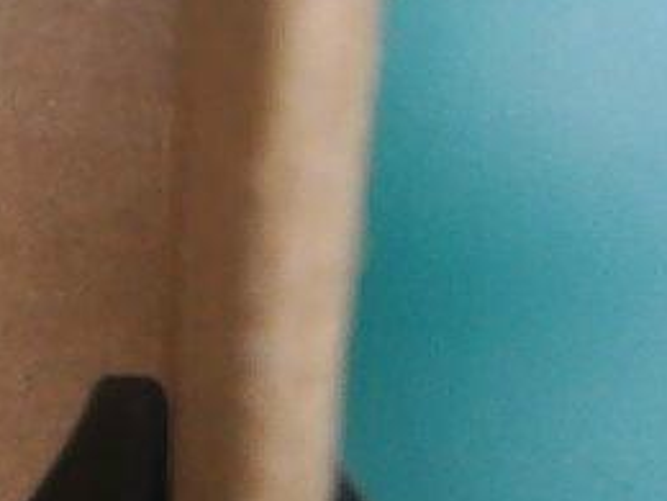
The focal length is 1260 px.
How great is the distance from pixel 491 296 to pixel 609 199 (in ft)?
0.06

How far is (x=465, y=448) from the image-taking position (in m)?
0.17

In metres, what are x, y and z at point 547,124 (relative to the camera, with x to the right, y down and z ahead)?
(0.026, -0.015, 0.156)

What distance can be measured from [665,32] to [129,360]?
2.94 inches

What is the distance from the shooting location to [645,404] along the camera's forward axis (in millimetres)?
165

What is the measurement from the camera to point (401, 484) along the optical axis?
0.549 feet

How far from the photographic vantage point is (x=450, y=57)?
154 mm

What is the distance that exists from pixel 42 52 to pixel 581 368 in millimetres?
77

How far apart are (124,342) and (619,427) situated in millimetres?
63

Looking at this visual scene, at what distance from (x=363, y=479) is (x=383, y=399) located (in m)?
0.01

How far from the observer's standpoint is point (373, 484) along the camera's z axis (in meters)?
0.17

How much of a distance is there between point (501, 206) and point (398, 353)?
2.2 cm

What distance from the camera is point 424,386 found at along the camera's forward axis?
0.16 metres

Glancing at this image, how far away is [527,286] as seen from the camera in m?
0.16

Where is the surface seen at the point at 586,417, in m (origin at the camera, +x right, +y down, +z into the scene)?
(0.031, 0.020, 0.166)

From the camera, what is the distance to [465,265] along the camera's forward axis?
16.1 cm

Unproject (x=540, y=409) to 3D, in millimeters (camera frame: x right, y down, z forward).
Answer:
(25, 20, 165)

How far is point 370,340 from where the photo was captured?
0.534 feet
